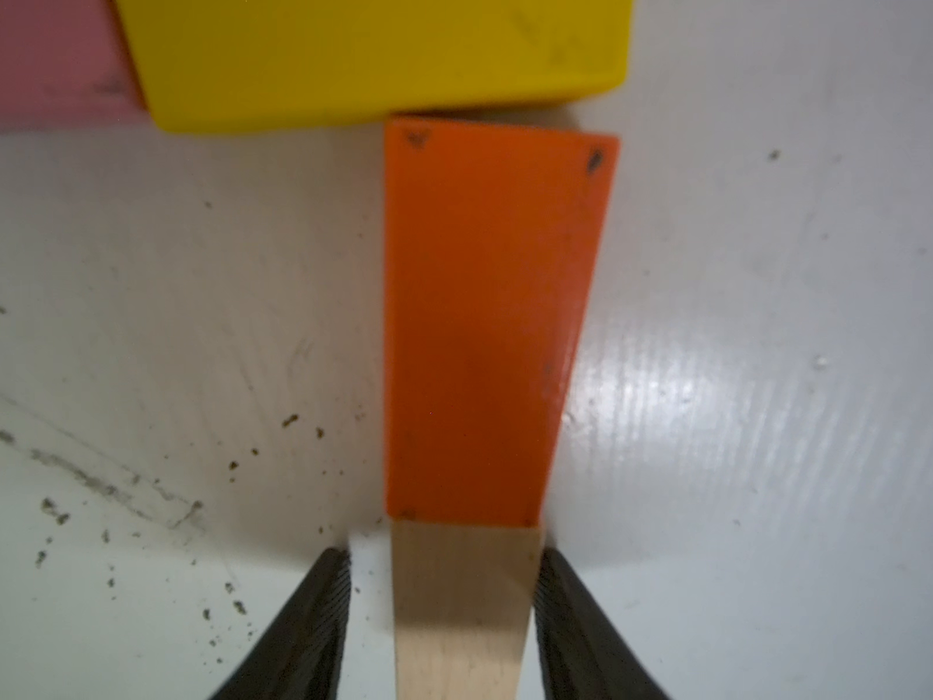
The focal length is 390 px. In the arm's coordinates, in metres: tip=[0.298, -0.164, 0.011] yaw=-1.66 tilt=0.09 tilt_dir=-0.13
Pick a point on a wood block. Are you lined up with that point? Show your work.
Wood block: at (460, 606)
Spot straight below the gripper: (443, 568)
Error right in the picture ≈ 0.003 m
Error up in the picture ≈ 0.007 m, after correcting for the viewing angle (in raw pixels, the point is below the landing spot)
Picture right, in the arm's axes = (cos(yaw), sin(yaw)) = (cos(-1.66), sin(-1.66)) = (-0.089, -0.996)
Picture up, in the arm's axes = (-sin(yaw), cos(yaw)) = (0.996, -0.089)
Move = error right · picture right + error up · picture up = 0.003 · (-0.089, -0.996) + 0.007 · (0.996, -0.089) = (0.007, -0.004) m
New position = tip + move = (0.298, -0.164) + (0.007, -0.004) = (0.305, -0.168) m
Length of the move = √(0.007² + (-0.004)²) = 0.008 m
Lined up (within 0.02 m)? 0.008 < 0.02, so yes
